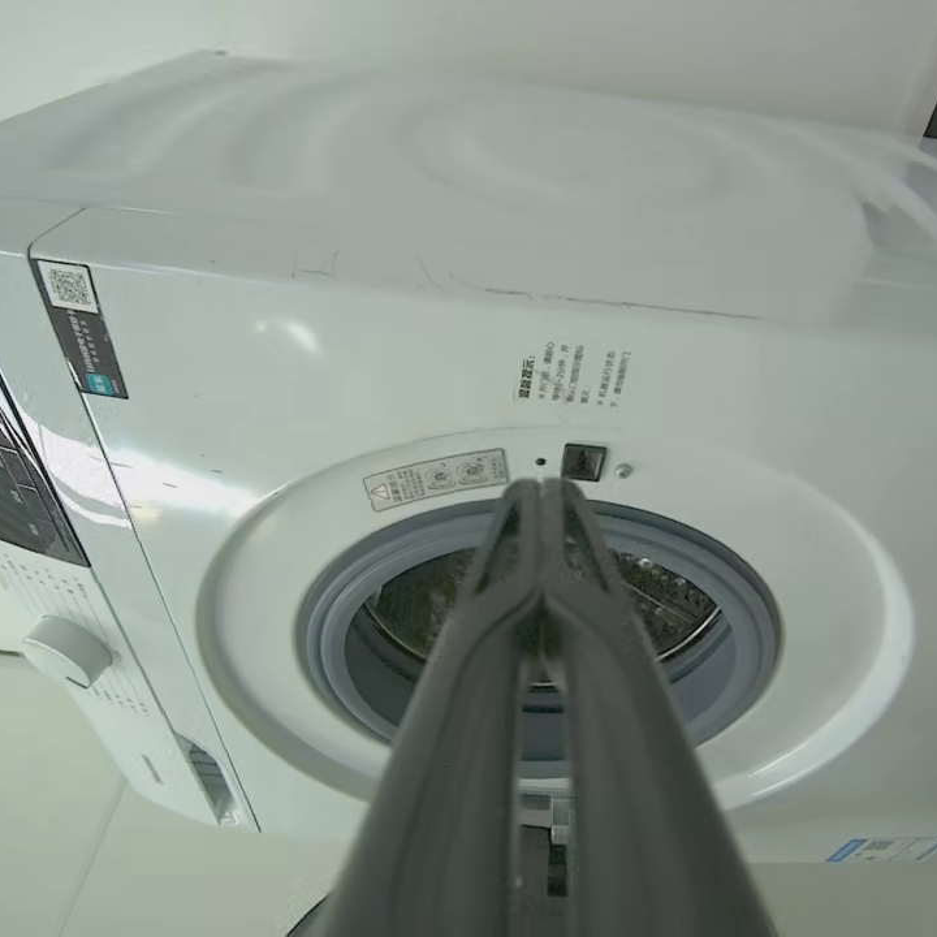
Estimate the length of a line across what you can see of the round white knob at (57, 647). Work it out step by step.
Physical size ~ 5.2 cm
Edge pixels: (30, 634), (103, 670)
Size in pixels = sqrt((103 - 30)**2 + (670 - 634)**2) = 81 px
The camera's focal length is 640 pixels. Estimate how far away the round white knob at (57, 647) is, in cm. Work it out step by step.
Distance from the camera = focal length * physical size / size in pixels = 640 * 5.2 / 81 = 41.1 cm
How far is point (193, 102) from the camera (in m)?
0.439
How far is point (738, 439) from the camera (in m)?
0.308
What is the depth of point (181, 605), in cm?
39.8
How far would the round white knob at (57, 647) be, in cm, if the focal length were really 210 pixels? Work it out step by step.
Distance from the camera = focal length * physical size / size in pixels = 210 * 5.2 / 81 = 13.5 cm
